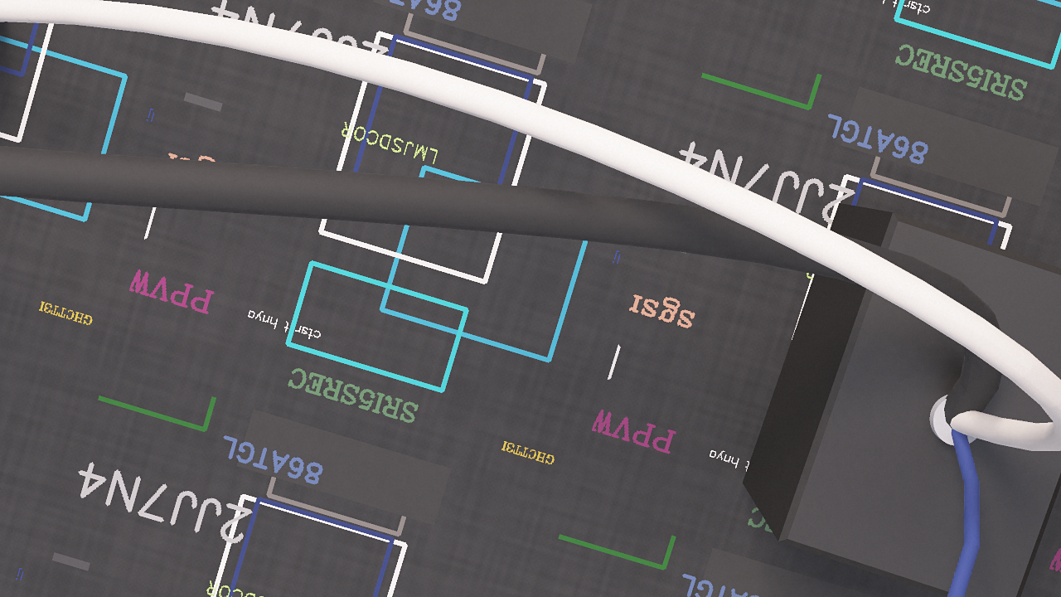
**Question:** Next: the spot at pixel (525,151) or the spot at pixel (584,124), which is closer to the camera?
**Answer:** spot at pixel (584,124)

**Question:** Which has the larger depth value, the spot at pixel (524,118) or the spot at pixel (931,394)?
**Answer:** spot at pixel (931,394)

**Question:** distance camera the spot at pixel (774,384)
Give it in inches. Number only.
**Answer:** 25.5

**Question:** Work out how far the spot at pixel (1018,298) is from the camera's viewpoint. Give it in inches. Number only.
**Answer:** 21.4

**Question:** Estimate the camera's range to the spot at pixel (806,437). Give it in inches. Number only.
**Answer:** 22.1

